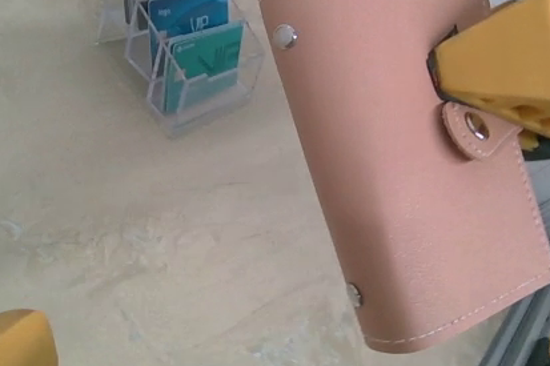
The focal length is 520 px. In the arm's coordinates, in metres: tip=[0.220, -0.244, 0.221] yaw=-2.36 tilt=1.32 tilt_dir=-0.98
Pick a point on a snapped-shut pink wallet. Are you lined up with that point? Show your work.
Snapped-shut pink wallet: at (421, 180)
Spot straight below the gripper: below the image
Gap right in the image ≈ 0.041 m
Gap up in the image ≈ 0.054 m
Image right, in the arm's axes = (cos(yaw), sin(yaw)) = (cos(-2.36), sin(-2.36)) = (-0.710, -0.704)
Image up, in the arm's axes = (-sin(yaw), cos(yaw)) = (0.704, -0.710)
Move = gap right × image right + gap up × image up = 0.041 × (-0.710, -0.704) + 0.054 × (0.704, -0.710) = (0.009, -0.067) m
Target = tip + move = (0.220, -0.244) + (0.009, -0.067) = (0.229, -0.311) m
Distance to move = √(0.009² + (-0.067)²) = 0.068 m
Lined up (within 0.02 m)? 0.068 ≥ 0.02, so no
